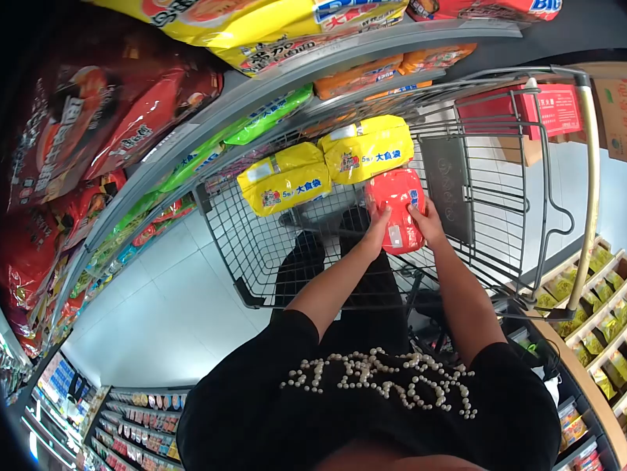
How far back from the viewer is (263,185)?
586mm

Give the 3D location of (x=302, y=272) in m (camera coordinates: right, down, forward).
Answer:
(-0.037, 0.116, 0.758)

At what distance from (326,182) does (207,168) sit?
34.2 centimetres

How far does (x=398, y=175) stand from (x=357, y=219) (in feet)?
0.84

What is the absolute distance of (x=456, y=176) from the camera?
0.47 meters

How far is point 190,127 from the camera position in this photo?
0.922ft

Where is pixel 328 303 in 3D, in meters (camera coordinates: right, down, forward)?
(0.026, 0.123, 0.421)

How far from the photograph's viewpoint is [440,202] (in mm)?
560

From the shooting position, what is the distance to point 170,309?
5.728ft

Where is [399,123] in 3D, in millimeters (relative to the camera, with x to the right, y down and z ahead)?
(204, -283, 525)

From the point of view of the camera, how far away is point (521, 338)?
101.8cm

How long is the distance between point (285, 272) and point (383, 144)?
493 mm

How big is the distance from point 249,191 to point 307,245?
1.073 ft

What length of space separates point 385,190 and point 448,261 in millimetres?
248

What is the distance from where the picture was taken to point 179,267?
5.020 ft

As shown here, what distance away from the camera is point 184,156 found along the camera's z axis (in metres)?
0.34

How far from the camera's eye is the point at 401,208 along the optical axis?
61.3 cm

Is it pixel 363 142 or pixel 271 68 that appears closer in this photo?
pixel 271 68

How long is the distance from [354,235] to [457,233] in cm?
36.3
